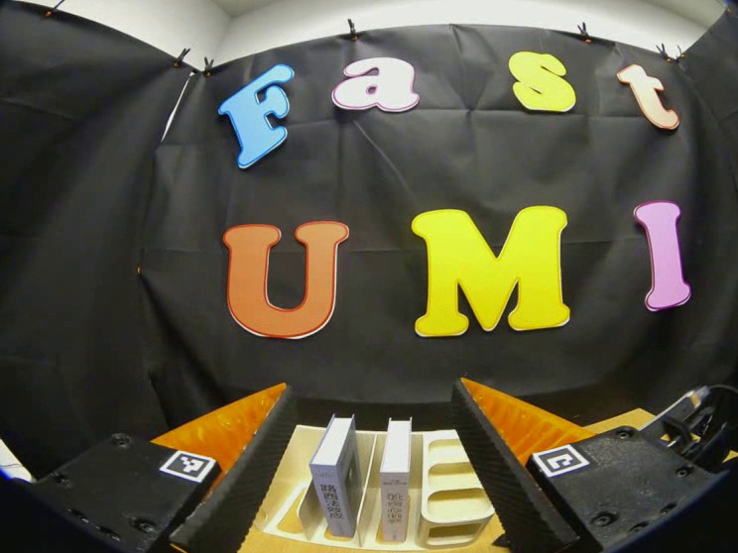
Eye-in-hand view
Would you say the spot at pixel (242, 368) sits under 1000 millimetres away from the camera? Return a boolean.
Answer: true
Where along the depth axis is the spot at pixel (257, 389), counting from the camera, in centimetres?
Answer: about 62.3 centimetres
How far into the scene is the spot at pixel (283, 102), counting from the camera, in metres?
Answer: about 0.671 metres
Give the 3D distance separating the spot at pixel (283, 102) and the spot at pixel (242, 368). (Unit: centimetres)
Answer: about 74.0 centimetres
